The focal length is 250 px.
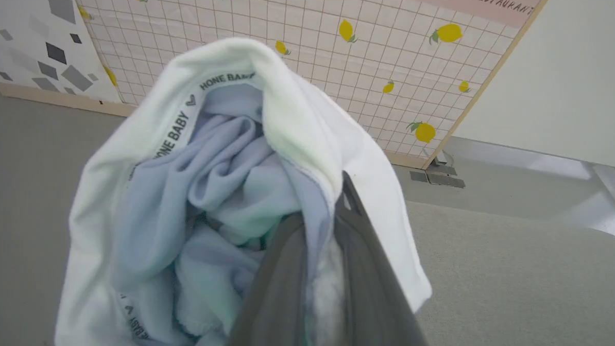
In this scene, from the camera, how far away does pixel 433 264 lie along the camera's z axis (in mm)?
437

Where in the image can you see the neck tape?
[174,136]

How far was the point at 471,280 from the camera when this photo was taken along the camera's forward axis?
42.6 cm

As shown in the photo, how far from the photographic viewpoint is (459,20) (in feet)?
2.092

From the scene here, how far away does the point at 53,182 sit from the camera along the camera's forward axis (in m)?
0.857

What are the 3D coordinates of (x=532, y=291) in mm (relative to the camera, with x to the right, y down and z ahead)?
(400, 212, 426)

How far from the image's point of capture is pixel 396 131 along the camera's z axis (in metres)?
0.954

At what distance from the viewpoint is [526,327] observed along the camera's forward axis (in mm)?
383

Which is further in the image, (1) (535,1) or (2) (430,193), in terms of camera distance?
(2) (430,193)

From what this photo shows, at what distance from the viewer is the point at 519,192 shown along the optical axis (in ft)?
3.645

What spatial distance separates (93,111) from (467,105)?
1487 mm

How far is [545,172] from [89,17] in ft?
6.630

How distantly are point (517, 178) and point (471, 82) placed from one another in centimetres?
71.5

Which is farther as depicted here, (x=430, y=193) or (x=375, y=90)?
(x=430, y=193)

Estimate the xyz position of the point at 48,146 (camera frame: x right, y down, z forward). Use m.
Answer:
(-0.994, -0.098, 0.940)

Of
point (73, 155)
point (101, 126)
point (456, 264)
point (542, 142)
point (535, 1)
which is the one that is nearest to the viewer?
point (456, 264)

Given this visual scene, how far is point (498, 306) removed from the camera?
1.316 ft

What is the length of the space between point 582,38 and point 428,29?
0.646 meters
